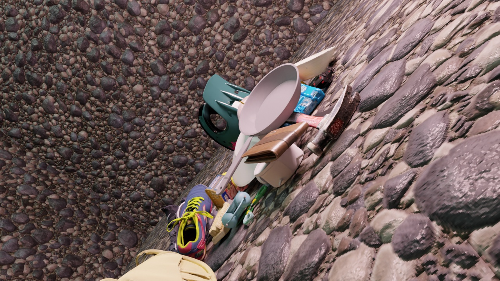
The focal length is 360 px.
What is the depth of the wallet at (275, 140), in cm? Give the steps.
Edge pixels: (252, 163), (302, 122)
Physical size across the line of sight ~ 12.4 cm
Size in pixels = sqrt((302 - 252)**2 + (163 - 122)**2) = 65 px
Distance = focal length * physical size / size in pixels = 360 * 12.4 / 65 = 68.7 cm
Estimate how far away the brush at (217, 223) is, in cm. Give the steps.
Edge pixels: (230, 203), (213, 243)
Physical size across the line of sight ~ 10.6 cm
Size in pixels = sqrt((230 - 213)**2 + (243 - 203)**2) = 43 px
Distance = focal length * physical size / size in pixels = 360 * 10.6 / 43 = 88.7 cm
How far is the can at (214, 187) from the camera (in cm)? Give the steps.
Edge pixels: (208, 196), (231, 178)
Physical size across the line of sight ~ 7.7 cm
Size in pixels = sqrt((231 - 208)**2 + (196 - 178)**2) = 29 px
Distance = focal length * physical size / size in pixels = 360 * 7.7 / 29 = 95.6 cm
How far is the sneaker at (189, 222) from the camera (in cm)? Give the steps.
Edge pixels: (200, 184), (200, 260)
Physical size across the line of sight ~ 19.8 cm
Size in pixels = 260 - 184 = 76 px
Distance = focal length * physical size / size in pixels = 360 * 19.8 / 76 = 93.8 cm
